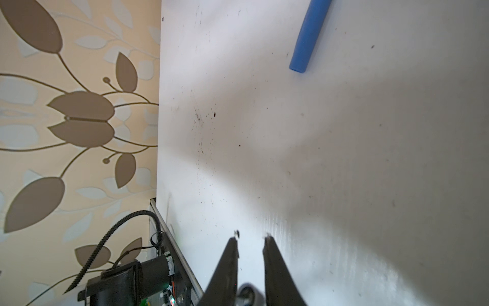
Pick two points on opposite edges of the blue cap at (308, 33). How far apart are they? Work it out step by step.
True size ~ 1.5 cm
Edges: (300, 30), (318, 37)
Apparent size = sqrt((318 - 300)**2 + (37 - 30)**2) = 19 px
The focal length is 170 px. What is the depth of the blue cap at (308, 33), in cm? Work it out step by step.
Distance = focal length * true size / apparent size = 170 * 1.5 / 19 = 13.4 cm
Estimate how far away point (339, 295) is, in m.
0.118
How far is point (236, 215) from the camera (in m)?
0.212
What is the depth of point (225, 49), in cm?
23.6
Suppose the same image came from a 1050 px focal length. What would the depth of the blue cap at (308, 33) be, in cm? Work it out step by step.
Distance = focal length * true size / apparent size = 1050 * 1.5 / 19 = 82.9 cm
